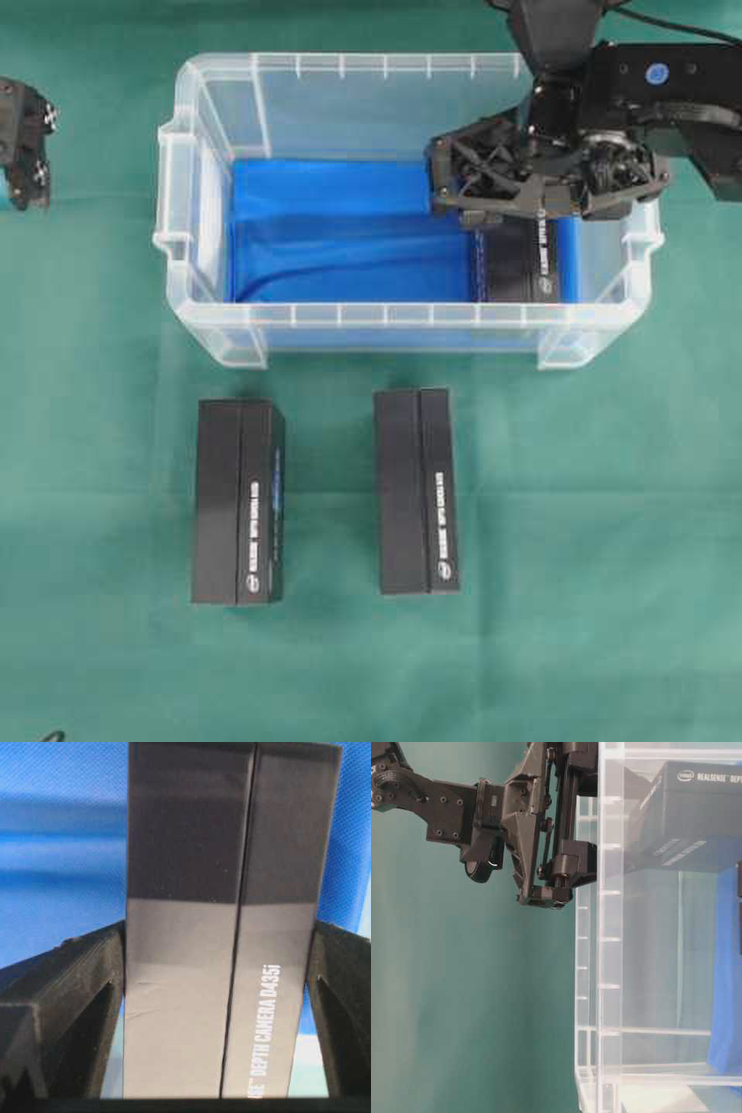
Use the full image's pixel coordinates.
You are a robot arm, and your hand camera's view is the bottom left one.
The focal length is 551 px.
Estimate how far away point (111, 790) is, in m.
0.224
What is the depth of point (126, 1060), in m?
0.163
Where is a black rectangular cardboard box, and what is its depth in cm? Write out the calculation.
Position in the image: (230, 919)
Edges: (127, 906), (316, 910)
Size in the image = sqrt((316 - 127)^2 + (910 - 906)^2) = 189 px
Actual size: about 4.8 cm
Depth = focal length * actual size / size in the image = 551 * 4.8 / 189 = 14.0 cm
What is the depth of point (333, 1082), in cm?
12.5
